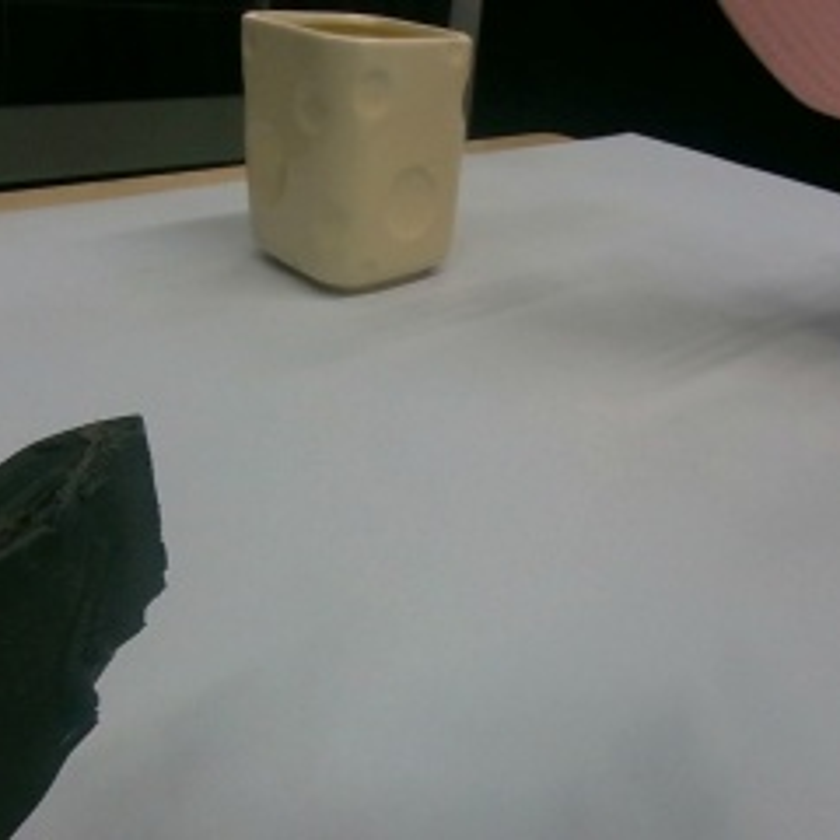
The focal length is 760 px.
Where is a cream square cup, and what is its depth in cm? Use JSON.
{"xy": [351, 78], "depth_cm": 30.3}
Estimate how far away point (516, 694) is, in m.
0.179
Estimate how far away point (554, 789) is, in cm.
16.0
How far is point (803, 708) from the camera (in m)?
0.184
